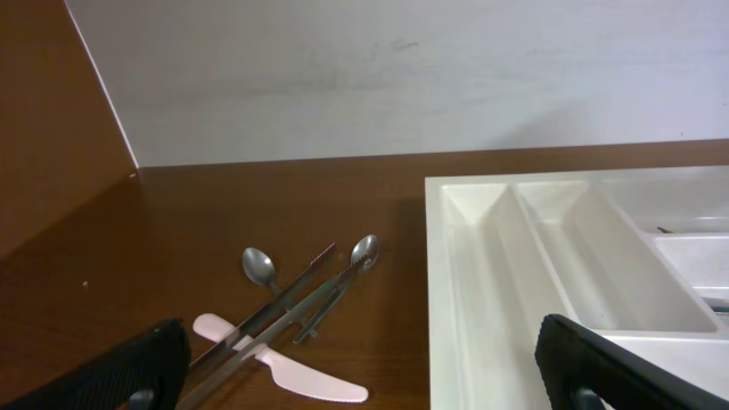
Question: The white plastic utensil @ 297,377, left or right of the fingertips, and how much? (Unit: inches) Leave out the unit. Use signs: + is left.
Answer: 2.0

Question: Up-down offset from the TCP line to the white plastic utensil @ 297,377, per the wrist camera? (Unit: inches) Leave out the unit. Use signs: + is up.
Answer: -6.4

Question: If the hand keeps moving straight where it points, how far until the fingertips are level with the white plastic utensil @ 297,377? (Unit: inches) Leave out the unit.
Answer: 4.7

